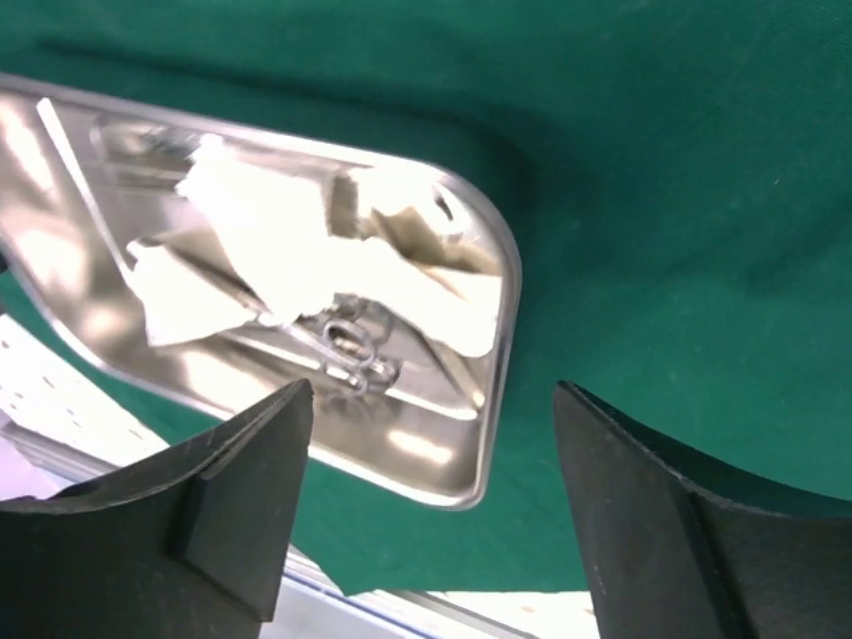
The forward distance from the fingertips along the gripper's pointing direction to the shiny metal tray at column 93, row 167 is 138 millimetres.
Relative to my fingers, the shiny metal tray at column 93, row 167 is on my left.
